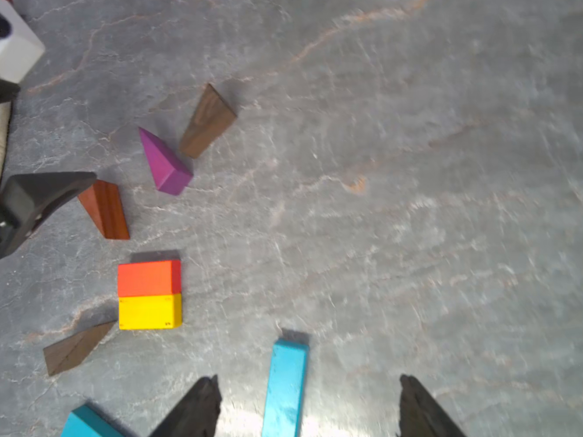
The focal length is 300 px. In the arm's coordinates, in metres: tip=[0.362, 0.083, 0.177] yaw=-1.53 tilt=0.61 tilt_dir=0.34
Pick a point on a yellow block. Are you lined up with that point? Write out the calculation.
Yellow block: pixel (149, 314)
Spot straight below the gripper: (341, 318)
Error right in the image ≈ -0.178 m
Error up in the image ≈ -0.002 m
Image right, in the arm's axes = (cos(yaw), sin(yaw)) = (cos(-1.53), sin(-1.53)) = (0.041, -0.999)
Image up, in the arm's axes = (-sin(yaw), cos(yaw)) = (0.999, 0.041)
Move = error right × image right + error up × image up = -0.178 × (0.041, -0.999) + (-0.002) × (0.999, 0.041) = (-0.009, 0.178) m
Goal = tip + move = (0.362, 0.083) + (-0.009, 0.178) = (0.353, 0.261) m
Length of the move = √((-0.009)² + 0.178²) = 0.178 m
Lined up (within 0.02 m)? 0.178 ≥ 0.02, so no
